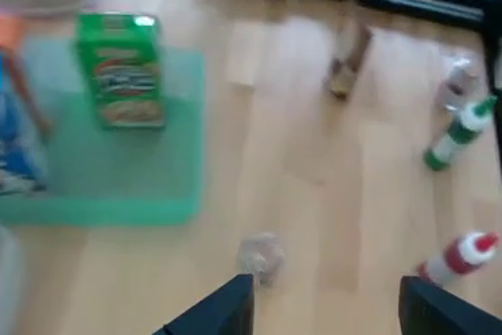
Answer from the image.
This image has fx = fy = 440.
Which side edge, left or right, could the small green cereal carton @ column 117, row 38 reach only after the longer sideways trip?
Right
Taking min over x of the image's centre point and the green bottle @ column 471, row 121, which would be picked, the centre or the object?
The centre
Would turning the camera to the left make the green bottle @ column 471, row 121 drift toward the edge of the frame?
Yes
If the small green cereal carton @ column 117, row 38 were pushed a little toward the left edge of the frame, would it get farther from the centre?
Yes
